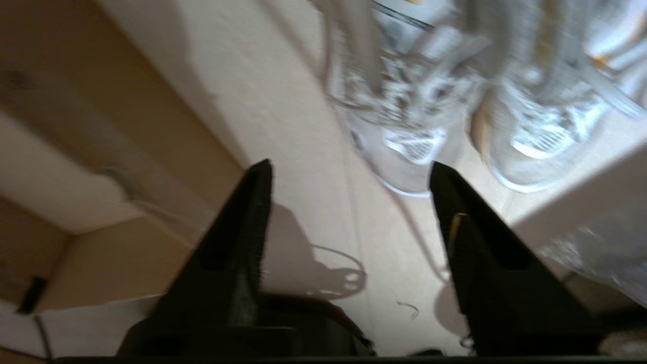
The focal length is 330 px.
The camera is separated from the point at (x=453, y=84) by 309 millimeters.
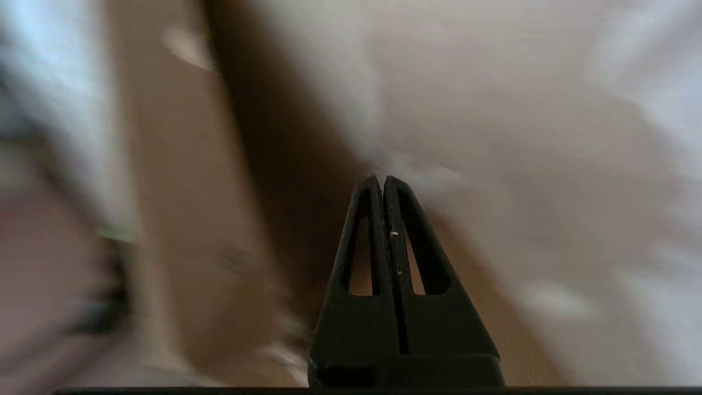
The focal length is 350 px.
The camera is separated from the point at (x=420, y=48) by 174 millimeters.
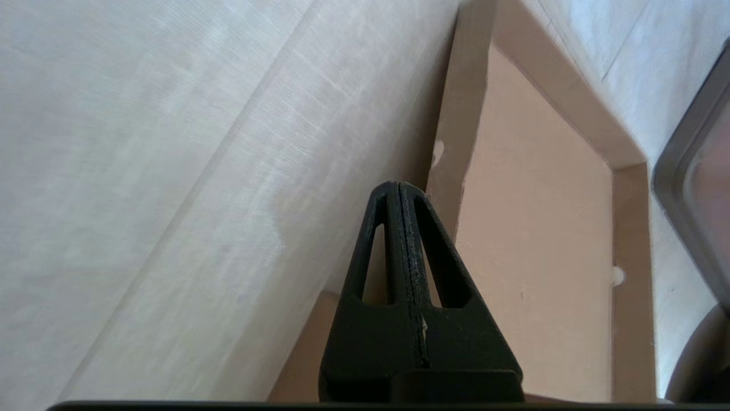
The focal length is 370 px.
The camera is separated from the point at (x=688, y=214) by 499 millimeters.
